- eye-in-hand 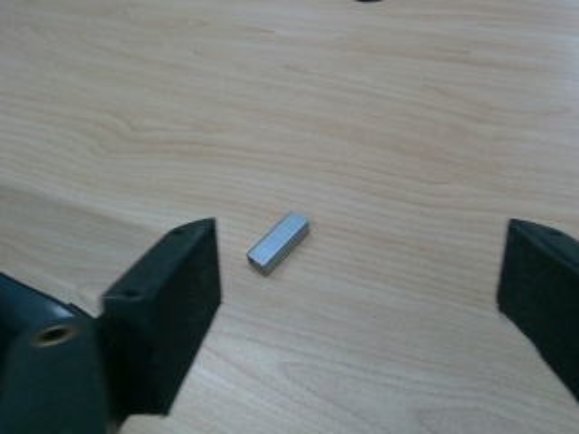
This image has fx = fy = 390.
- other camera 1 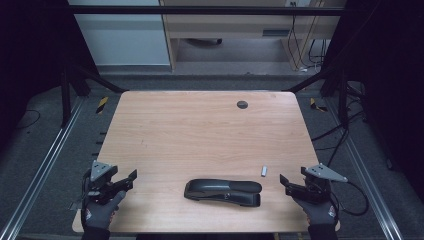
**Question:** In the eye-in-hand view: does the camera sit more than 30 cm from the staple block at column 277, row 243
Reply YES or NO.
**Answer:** NO

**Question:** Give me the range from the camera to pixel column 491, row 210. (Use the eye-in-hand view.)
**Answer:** 20.7 cm

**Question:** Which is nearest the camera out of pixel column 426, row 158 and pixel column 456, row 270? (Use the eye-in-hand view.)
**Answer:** pixel column 456, row 270

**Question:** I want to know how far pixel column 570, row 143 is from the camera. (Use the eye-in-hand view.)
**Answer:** 23.1 cm

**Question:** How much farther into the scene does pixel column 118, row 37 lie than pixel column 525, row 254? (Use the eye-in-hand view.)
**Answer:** 31.2 cm

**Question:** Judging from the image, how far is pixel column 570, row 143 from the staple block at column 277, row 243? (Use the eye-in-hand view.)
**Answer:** 19.4 cm

